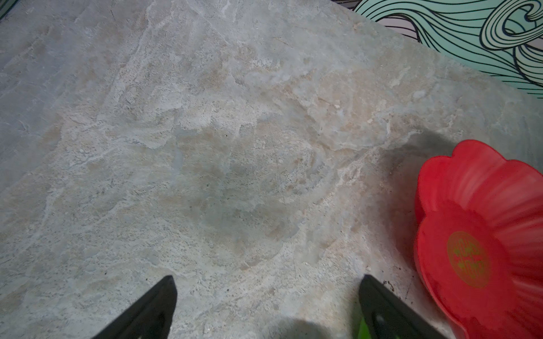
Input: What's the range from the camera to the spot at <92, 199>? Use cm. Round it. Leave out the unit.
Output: 17
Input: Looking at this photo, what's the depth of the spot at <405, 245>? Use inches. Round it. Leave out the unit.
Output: 9
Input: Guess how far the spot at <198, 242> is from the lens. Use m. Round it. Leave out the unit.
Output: 0.18
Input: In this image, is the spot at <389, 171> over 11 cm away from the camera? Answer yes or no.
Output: Yes.
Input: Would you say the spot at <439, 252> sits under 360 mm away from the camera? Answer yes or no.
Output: Yes.
